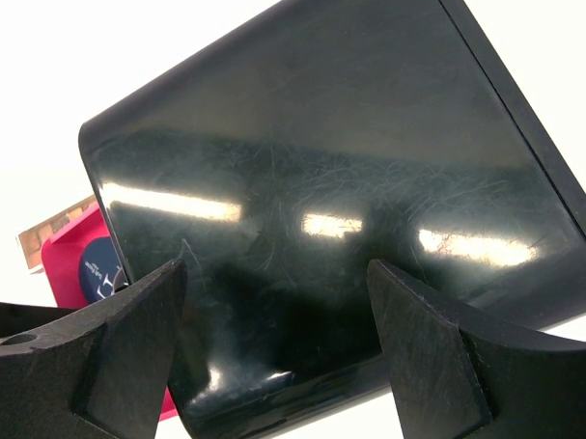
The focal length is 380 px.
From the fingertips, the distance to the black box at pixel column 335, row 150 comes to 6cm.
